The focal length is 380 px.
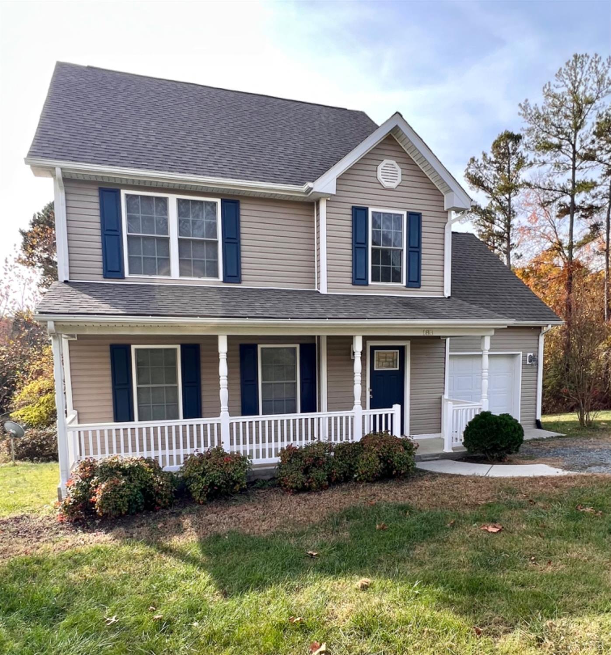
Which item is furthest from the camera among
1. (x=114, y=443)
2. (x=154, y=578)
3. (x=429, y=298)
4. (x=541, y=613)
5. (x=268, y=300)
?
(x=429, y=298)

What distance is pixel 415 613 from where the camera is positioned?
3027 millimetres

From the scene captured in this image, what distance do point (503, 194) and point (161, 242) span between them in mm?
19854

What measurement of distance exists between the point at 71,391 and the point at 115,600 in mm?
4502

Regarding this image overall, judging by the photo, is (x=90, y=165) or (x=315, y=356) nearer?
(x=90, y=165)

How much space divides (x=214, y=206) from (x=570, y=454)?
8.96 m

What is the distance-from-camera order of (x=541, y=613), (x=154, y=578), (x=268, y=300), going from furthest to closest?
(x=268, y=300) → (x=154, y=578) → (x=541, y=613)

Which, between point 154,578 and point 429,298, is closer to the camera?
point 154,578

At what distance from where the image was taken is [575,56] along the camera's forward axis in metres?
16.1

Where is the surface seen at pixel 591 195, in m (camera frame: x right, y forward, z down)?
(13.52, 17.73, -6.24)

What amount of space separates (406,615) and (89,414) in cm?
622

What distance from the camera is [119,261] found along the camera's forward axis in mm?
7000

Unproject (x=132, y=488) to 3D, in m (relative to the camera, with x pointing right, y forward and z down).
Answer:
(-2.42, 5.23, 2.25)

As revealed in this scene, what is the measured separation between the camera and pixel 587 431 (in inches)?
404

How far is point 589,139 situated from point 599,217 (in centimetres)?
363

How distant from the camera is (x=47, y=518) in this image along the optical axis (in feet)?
17.3

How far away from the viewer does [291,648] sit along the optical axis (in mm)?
2719

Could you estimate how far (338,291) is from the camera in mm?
8117

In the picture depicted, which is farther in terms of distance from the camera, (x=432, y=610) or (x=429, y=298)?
(x=429, y=298)

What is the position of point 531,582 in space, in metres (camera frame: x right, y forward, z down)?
(2.04, 3.38, 2.30)

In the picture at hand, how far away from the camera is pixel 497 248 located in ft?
70.4

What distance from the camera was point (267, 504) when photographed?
5.54 metres

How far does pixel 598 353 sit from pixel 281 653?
44.6ft
